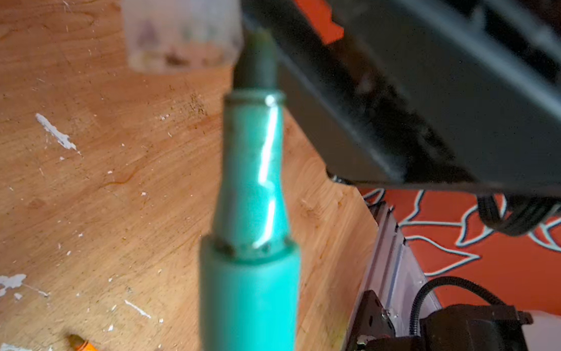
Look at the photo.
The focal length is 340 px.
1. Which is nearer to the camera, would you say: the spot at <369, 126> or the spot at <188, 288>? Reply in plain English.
Looks like the spot at <369, 126>.
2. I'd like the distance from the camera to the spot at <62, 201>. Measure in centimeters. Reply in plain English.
Depth: 18.8 centimetres.
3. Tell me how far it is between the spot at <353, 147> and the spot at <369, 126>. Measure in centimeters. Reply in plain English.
They're about 0.5 centimetres apart.
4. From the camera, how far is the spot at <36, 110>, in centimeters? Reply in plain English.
Around 19.6 centimetres.
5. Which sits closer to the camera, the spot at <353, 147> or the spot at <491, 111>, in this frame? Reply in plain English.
The spot at <491, 111> is closer to the camera.
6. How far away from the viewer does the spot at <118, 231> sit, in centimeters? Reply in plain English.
I'd estimate 20.9 centimetres.
